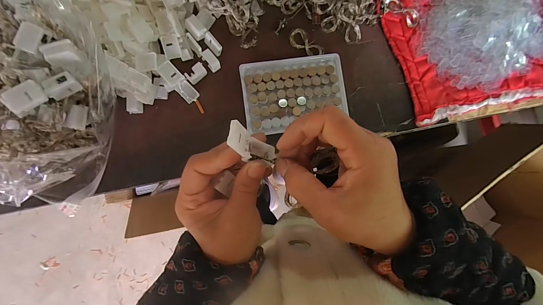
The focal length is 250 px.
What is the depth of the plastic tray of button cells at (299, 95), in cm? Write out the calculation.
Edges: (243, 100), (344, 87)
Actual span ≈ 13.2 cm
Apparent span = sqrt((344 - 243)^2 + (100 - 87)^2) = 102 px
Distance = focal length * actual span / apparent span = 250 * 13.2 / 102 = 32.4 cm
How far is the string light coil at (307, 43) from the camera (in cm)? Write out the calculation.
Edges: (294, 28), (321, 54)
Actual span ≈ 4.9 cm
Apparent span = sqrt((321 - 294)^2 + (54 - 28)^2) = 37 px
Distance = focal length * actual span / apparent span = 250 * 4.9 / 37 = 33.1 cm
